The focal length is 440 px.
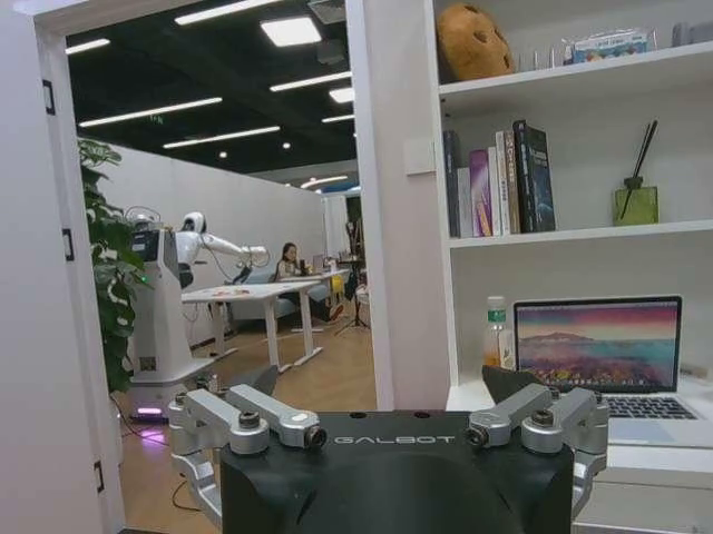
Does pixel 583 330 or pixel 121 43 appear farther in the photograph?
pixel 121 43

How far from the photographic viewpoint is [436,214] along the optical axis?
4.091ft

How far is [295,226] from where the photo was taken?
399.7cm

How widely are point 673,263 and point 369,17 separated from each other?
1047 millimetres

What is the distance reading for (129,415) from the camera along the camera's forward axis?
3057mm

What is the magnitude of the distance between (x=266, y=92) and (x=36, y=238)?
4.236 meters

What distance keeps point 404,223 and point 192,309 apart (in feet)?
12.059

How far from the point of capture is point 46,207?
1.561 meters

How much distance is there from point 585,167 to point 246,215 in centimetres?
453.0

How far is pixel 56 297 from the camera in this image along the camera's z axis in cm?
157.9

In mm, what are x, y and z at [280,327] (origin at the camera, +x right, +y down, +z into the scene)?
(-1024, 692, 5728)

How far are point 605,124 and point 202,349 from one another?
4.524m

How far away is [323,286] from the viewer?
19.709ft

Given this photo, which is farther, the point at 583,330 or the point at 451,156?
the point at 451,156

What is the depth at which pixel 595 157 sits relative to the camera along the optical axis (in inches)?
43.92

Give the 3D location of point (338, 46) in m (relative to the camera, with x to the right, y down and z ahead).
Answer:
(-0.263, -2.894, 5.522)

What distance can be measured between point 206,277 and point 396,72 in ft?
12.769

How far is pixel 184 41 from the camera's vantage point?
199.72 inches

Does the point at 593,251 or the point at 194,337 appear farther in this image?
the point at 194,337

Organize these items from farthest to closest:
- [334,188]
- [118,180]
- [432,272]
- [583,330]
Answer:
1. [334,188]
2. [118,180]
3. [432,272]
4. [583,330]

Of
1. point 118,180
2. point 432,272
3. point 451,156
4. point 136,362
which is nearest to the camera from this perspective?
point 451,156

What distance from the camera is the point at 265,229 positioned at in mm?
4584

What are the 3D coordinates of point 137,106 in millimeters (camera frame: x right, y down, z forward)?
(-2908, -2218, 5725)
